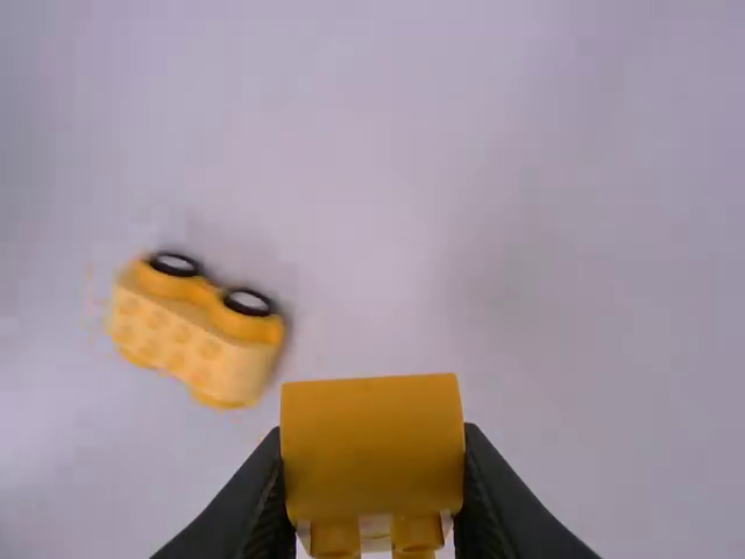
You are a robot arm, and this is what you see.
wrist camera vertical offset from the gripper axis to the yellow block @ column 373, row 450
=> Looks like 14 mm up.
